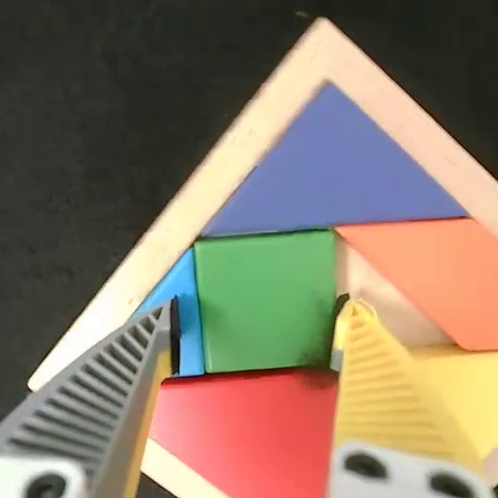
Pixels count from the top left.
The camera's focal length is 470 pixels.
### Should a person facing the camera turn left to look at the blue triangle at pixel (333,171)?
yes

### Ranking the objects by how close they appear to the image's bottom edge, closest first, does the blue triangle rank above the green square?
no

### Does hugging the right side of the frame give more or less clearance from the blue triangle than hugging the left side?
less

